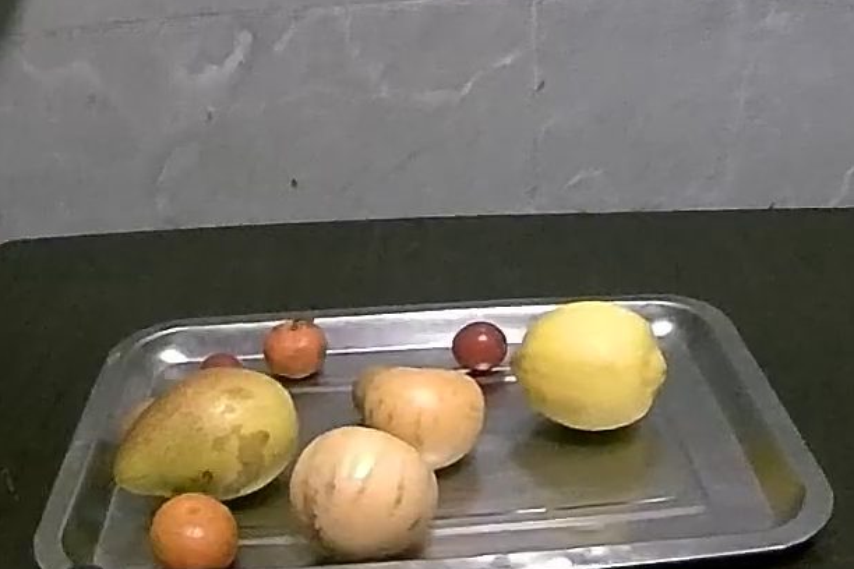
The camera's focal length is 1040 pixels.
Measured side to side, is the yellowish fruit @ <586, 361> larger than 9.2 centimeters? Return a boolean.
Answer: false
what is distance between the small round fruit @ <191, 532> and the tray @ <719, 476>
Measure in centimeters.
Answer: 20.0
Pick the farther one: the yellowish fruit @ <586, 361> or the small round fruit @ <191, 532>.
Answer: yellowish fruit
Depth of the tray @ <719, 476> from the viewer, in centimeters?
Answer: 39.5
